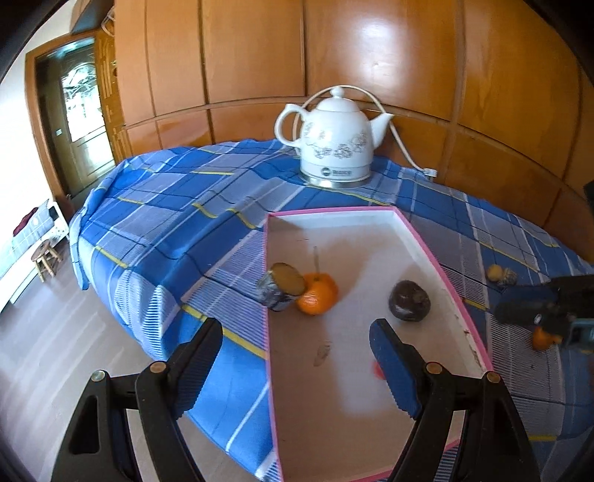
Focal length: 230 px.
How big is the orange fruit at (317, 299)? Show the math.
Real size ≈ 4.0 cm
Endpoints: (313, 314), (324, 273)
Apparent size = √((324 - 313)² + (314 - 273)²) = 42 px
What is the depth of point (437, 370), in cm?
6.6
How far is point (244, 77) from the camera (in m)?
0.520
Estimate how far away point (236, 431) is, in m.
0.147
